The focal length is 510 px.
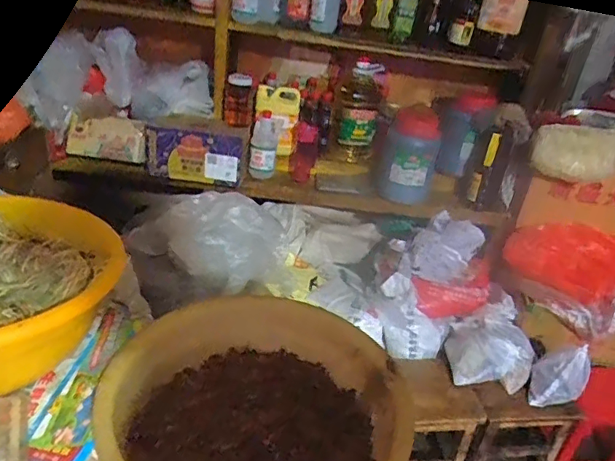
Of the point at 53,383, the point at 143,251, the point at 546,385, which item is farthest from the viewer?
the point at 143,251

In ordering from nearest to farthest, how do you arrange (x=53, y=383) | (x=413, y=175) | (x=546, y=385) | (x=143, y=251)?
1. (x=53, y=383)
2. (x=546, y=385)
3. (x=143, y=251)
4. (x=413, y=175)

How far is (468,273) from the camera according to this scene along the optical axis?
4.987 feet

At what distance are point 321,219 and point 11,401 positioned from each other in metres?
1.243

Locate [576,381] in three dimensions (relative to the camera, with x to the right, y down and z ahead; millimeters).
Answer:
(672, 377, 1285)

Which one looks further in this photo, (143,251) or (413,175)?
(413,175)

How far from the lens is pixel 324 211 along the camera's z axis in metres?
1.766

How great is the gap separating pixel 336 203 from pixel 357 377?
0.950 meters

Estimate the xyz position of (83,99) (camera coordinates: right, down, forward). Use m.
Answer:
(-0.653, -0.381, 1.495)

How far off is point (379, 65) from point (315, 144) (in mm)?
337

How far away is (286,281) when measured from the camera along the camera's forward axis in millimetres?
1623

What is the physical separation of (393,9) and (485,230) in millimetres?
798

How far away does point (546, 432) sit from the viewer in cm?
132.6

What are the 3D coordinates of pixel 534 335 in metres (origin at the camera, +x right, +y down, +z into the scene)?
(0.638, 0.296, 1.442)

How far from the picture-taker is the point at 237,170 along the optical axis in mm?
1559

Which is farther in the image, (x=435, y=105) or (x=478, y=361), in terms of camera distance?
(x=435, y=105)

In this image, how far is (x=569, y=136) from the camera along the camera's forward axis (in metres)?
1.331

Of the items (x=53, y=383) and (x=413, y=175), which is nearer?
(x=53, y=383)

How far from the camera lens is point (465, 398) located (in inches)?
53.63

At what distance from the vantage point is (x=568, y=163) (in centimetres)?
133.0

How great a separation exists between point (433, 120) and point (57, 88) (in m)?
1.150

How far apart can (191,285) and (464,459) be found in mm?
867

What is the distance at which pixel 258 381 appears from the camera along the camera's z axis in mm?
832
